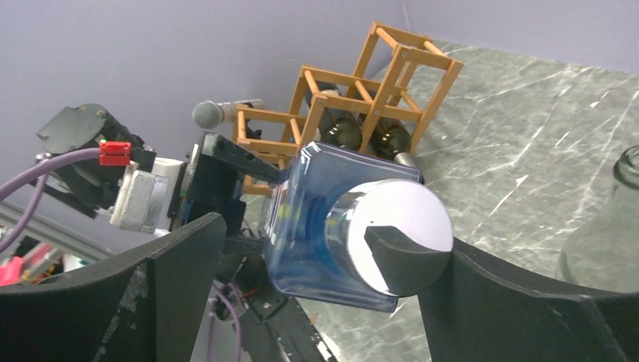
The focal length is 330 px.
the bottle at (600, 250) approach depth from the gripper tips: 5.2 cm
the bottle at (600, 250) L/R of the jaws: Right
